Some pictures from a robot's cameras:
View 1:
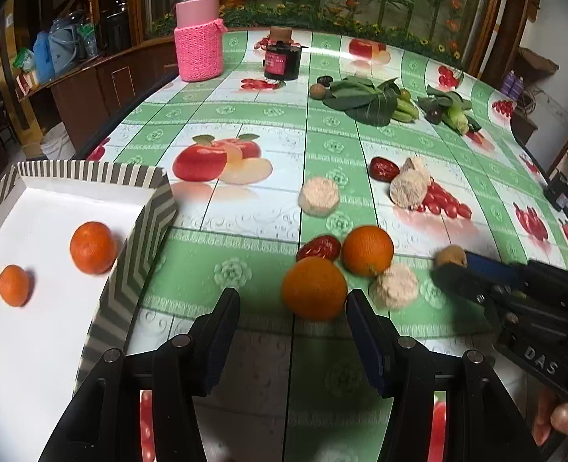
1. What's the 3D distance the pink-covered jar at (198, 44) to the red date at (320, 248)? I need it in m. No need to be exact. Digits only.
0.36
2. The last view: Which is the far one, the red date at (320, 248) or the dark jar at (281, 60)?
dark jar
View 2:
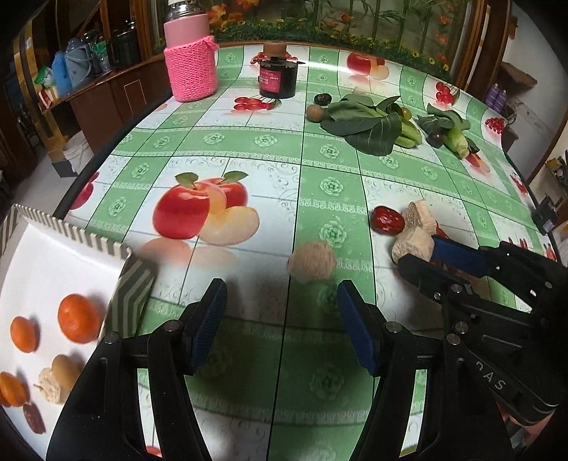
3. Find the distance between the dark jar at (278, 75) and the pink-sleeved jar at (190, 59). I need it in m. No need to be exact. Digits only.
0.13
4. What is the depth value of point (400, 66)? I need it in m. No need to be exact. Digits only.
0.30
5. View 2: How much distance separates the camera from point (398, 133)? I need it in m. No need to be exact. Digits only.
0.21
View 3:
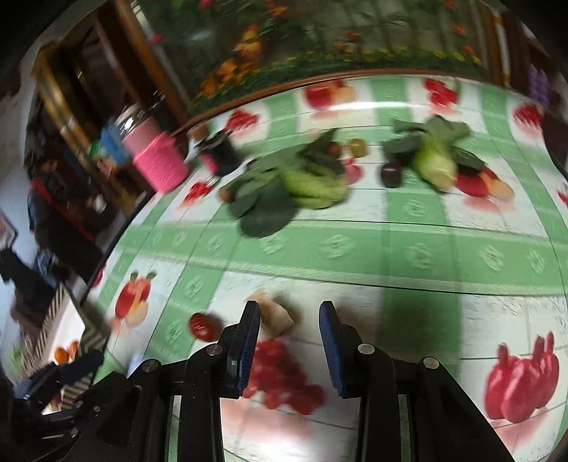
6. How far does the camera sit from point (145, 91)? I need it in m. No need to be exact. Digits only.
0.92
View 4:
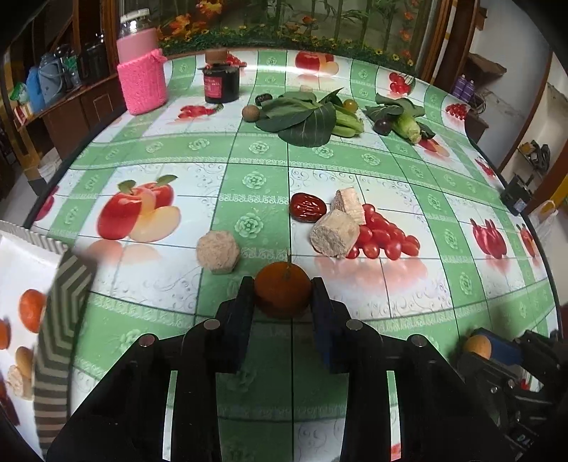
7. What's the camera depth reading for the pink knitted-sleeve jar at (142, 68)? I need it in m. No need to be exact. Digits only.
0.21
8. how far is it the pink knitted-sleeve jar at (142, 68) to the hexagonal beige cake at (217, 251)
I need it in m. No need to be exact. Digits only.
0.32
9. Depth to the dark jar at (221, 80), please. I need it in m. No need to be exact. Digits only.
0.26
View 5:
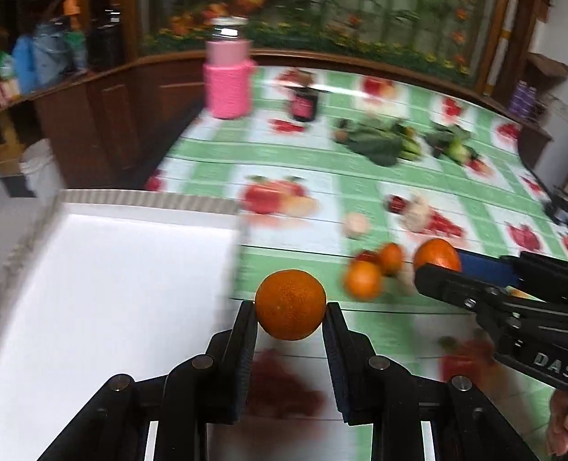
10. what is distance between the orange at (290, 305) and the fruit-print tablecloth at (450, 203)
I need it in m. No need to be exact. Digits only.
0.35
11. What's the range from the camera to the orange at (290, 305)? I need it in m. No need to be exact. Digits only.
0.11
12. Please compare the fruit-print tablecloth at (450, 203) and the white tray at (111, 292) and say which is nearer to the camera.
white tray
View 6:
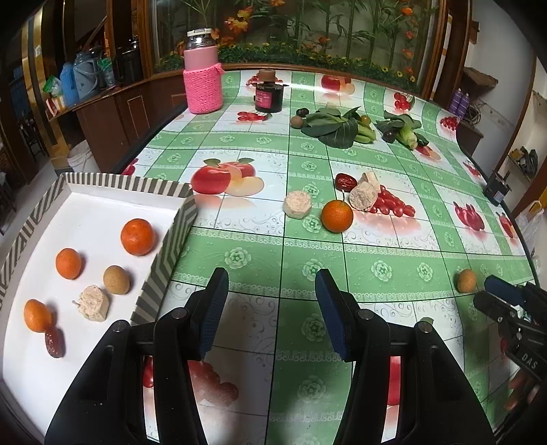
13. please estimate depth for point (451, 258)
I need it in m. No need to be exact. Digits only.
0.19
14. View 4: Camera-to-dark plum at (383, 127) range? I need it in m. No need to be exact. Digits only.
0.27
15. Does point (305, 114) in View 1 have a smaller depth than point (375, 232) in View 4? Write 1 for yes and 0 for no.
0
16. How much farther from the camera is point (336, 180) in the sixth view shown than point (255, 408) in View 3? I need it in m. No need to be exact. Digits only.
0.12
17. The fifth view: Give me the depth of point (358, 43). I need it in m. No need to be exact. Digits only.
1.07
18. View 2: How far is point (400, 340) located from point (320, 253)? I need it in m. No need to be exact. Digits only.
0.07
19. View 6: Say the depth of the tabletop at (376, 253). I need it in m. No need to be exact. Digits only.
0.19
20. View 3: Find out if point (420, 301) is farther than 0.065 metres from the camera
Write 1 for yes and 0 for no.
1
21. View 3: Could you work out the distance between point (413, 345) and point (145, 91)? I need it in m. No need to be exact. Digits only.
1.71
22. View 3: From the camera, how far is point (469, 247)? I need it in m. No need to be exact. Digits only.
0.13
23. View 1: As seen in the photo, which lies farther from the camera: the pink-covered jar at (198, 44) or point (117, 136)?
pink-covered jar at (198, 44)
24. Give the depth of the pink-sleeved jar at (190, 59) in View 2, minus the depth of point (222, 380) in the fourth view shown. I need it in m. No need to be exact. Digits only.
0.12
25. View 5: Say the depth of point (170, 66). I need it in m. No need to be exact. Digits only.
1.06
